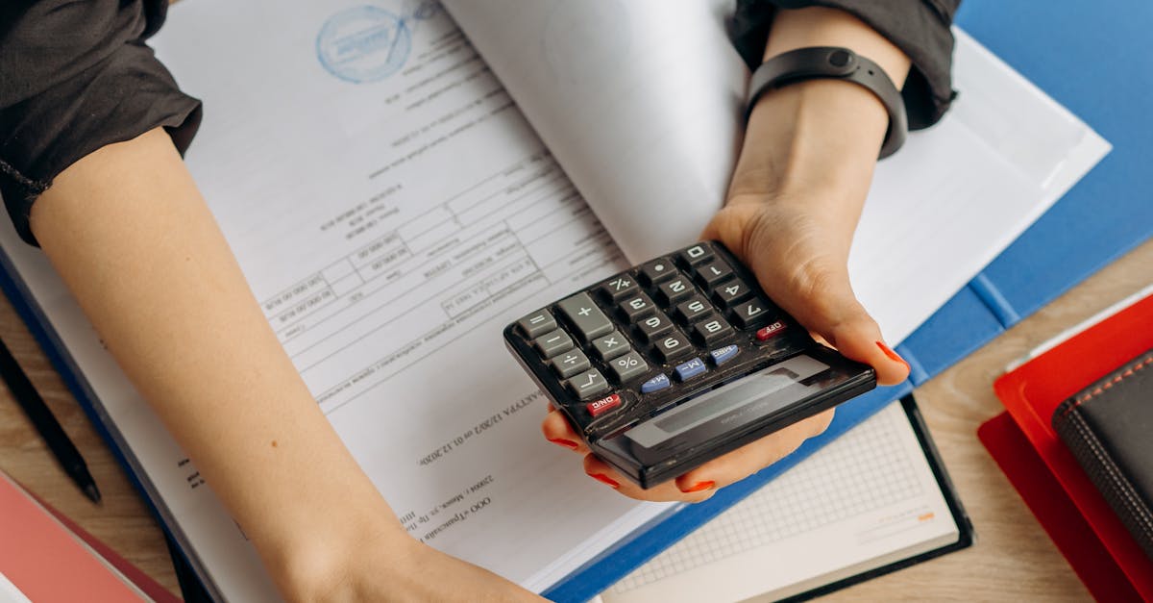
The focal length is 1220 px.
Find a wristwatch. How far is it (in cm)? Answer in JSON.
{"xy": [834, 70], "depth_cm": 56.0}
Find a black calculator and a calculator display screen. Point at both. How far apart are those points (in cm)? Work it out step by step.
Black calculator: at (680, 363), depth ≈ 48.2 cm
Calculator display screen: at (730, 403), depth ≈ 45.6 cm
Difference across the image ≈ 2.1 cm
Depth difference = 48.2 − 45.6 = 2.6 cm
Distance = √(difference across the image² + depth difference²) = √(2.1² + 2.6²) = 3.3 cm
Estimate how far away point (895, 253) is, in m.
0.570
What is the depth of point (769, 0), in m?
0.588
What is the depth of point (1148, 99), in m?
0.633
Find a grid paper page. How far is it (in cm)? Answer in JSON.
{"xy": [800, 498], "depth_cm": 56.1}
